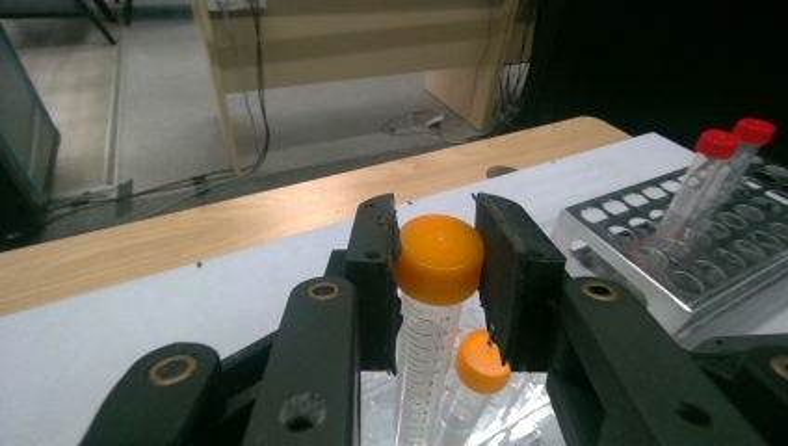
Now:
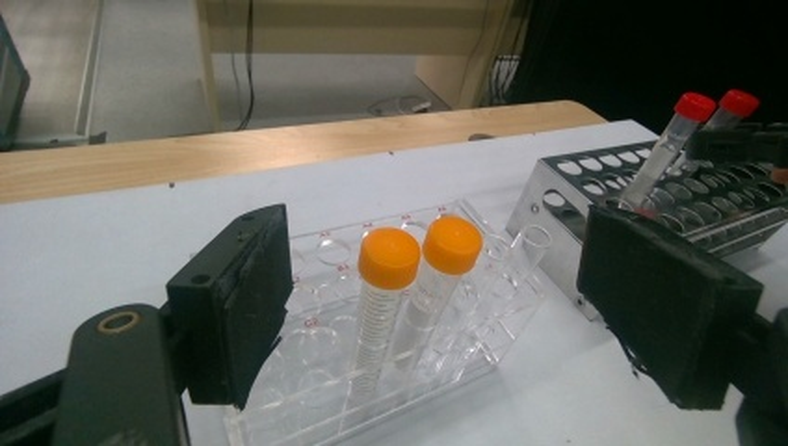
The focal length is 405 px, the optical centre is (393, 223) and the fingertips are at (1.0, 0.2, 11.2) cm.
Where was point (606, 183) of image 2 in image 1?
[634, 225]
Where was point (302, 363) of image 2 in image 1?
out of view
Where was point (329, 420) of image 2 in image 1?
out of view
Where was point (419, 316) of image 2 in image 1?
[456, 421]
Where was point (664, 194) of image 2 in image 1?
[698, 235]
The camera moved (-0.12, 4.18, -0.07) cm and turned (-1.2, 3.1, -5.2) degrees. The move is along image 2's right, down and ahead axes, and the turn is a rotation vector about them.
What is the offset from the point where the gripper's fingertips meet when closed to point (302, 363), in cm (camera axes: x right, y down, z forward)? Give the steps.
Same point in image 1: out of view, so can't triangulate
Depth: about 16.1 cm
Right of the camera = (x - centre x) * depth / focal length = (302 - 393) * 16.1 / 405 = -3.6 cm
Down from the camera = (y - centre y) * depth / focal length = (363 - 223) * 16.1 / 405 = 5.6 cm
Offset = (right, down, depth) - fingertips = (-3.6, 5.6, 16.1) - (1.0, 0.2, 11.2) = (-4.6, 5.4, 4.9) cm
Is that point where the fingertips would close? no
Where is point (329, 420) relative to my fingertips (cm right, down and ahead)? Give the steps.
Same point in image 1: out of view, so can't triangulate
Depth: about 19.2 cm
Right of the camera = (x - centre x) * depth / focal length = (329 - 393) * 19.2 / 405 = -3.0 cm
Down from the camera = (y - centre y) * depth / focal length = (420 - 223) * 19.2 / 405 = 9.3 cm
Offset = (right, down, depth) - fingertips = (-3.0, 9.3, 19.2) - (1.0, 0.2, 11.2) = (-4.0, 9.1, 8.0) cm
Is that point where the fingertips would close? no
